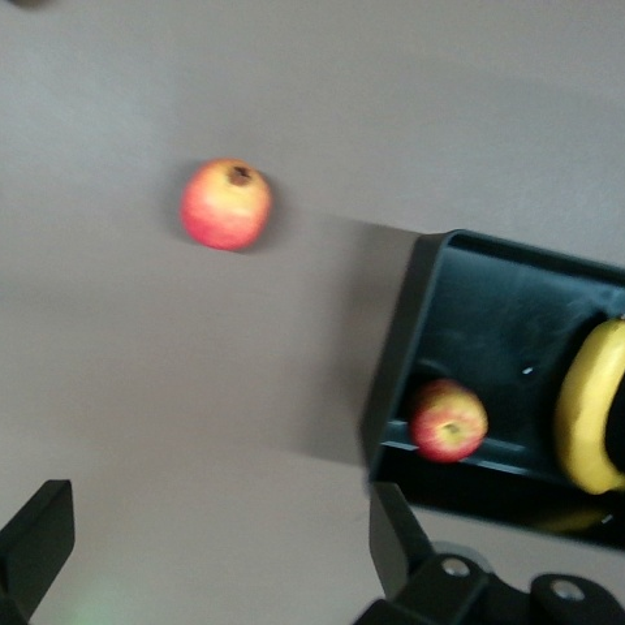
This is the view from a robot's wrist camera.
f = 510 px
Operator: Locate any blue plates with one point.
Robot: Not visible.
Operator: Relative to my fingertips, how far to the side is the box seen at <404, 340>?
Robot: Right 0.139 m.
